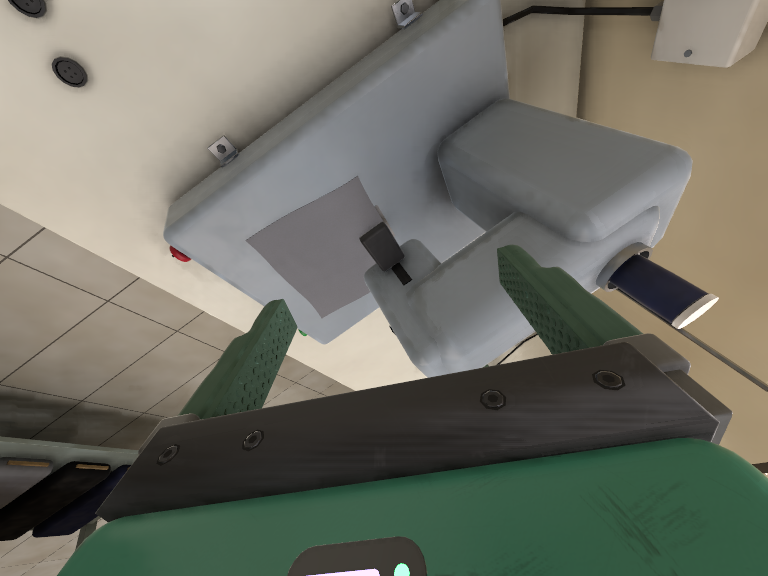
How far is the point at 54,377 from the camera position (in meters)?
1.285

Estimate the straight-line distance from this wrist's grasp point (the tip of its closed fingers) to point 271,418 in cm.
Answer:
9.5

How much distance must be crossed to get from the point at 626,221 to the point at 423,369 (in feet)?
0.627

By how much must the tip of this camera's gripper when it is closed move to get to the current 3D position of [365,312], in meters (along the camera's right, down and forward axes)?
(-0.035, 0.041, 0.346)

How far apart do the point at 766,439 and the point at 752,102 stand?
0.712 meters

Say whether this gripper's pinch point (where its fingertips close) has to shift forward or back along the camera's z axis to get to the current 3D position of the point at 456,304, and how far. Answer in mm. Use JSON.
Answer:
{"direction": "forward", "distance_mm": 85}

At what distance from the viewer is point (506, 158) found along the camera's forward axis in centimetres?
28.1

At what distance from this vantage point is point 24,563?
82.54 inches

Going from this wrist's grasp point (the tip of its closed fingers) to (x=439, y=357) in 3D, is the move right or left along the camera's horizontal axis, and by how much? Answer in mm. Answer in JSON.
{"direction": "right", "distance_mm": 42}

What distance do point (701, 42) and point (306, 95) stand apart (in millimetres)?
414

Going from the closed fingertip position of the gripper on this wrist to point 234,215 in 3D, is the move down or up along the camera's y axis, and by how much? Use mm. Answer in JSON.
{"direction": "up", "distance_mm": 78}

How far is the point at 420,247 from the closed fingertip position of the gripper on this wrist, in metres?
0.154

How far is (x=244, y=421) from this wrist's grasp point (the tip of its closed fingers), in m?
0.097

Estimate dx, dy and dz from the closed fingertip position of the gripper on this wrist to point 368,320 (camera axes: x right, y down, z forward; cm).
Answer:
(-3.7, 7.0, 48.5)

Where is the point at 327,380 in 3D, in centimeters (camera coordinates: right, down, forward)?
(-42.5, 69.6, 219.5)

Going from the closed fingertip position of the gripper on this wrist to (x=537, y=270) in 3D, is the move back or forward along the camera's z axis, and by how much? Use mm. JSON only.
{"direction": "back", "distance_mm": 40}

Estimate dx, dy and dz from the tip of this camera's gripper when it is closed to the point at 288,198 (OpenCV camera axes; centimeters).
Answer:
(-10.8, -10.0, 16.8)

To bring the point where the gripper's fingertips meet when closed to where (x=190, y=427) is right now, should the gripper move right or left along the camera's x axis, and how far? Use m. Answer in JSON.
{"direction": "left", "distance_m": 0.050}

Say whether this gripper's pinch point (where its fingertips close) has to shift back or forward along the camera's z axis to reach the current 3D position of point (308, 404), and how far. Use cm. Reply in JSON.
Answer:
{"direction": "back", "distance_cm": 8.6}

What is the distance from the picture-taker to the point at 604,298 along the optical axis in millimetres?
804
